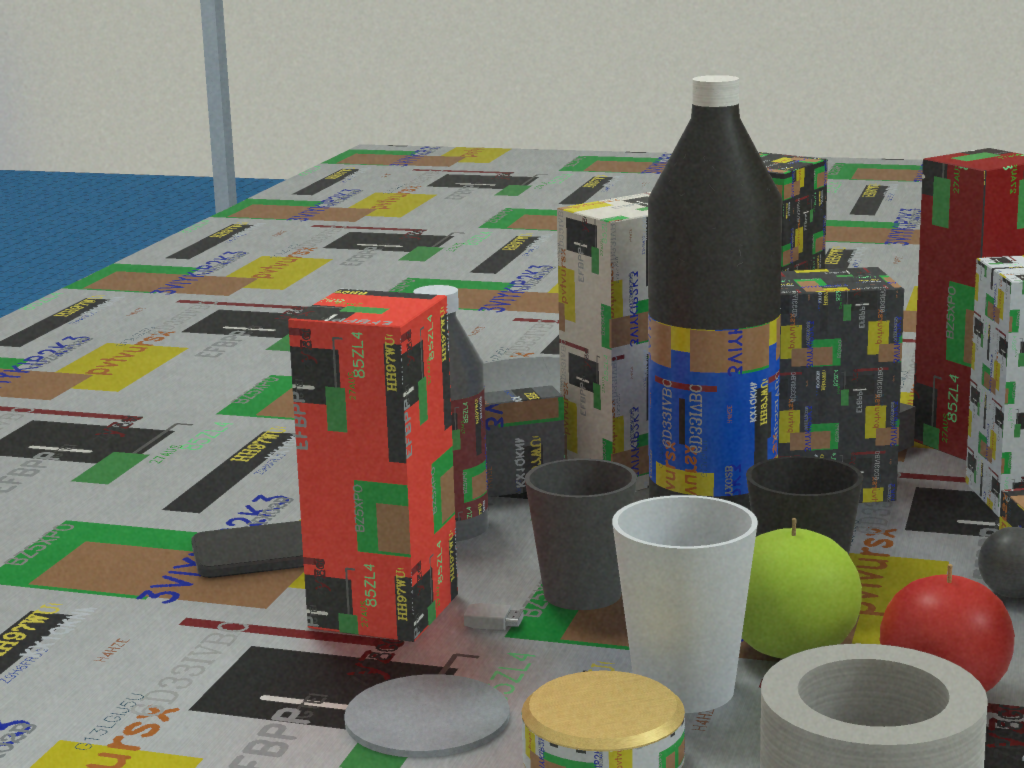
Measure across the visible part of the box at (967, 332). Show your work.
True size ≈ 23.2 cm
Opposite edges: (963, 459), (975, 150)
Size in the image = √((975 − 963)² + (459 − 150)²) = 309 px
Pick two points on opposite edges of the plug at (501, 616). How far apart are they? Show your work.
True size ≈ 3.6 cm
Opposite edges: (464, 614), (522, 618)
Size in the image = √((522 − 464)² + (618 − 614)²) = 58 px
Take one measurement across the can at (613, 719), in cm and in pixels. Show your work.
True size ≈ 8.3 cm
Opposite edges: (522, 719), (684, 719)
Size in the image = 684 − 522 = 162 px
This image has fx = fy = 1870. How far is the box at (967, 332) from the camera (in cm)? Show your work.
Depth = focal length × true size / size in the image = 1870 × 23.2 / 309 = 140.4 cm
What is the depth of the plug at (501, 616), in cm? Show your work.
Depth = focal length × true size / size in the image = 1870 × 3.6 / 58 = 116.1 cm
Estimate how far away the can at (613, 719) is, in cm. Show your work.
Depth = focal length × true size / size in the image = 1870 × 8.3 / 162 = 95.8 cm
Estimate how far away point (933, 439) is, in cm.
144.0
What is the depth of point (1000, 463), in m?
1.29
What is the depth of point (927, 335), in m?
1.43
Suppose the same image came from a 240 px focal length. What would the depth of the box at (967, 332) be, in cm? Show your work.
Depth = focal length × true size / size in the image = 240 × 23.2 / 309 = 18.0 cm
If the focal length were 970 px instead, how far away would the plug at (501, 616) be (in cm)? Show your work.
Depth = focal length × true size / size in the image = 970 × 3.6 / 58 = 60.2 cm
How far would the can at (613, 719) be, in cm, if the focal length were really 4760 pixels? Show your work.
Depth = focal length × true size / size in the image = 4760 × 8.3 / 162 = 243.9 cm
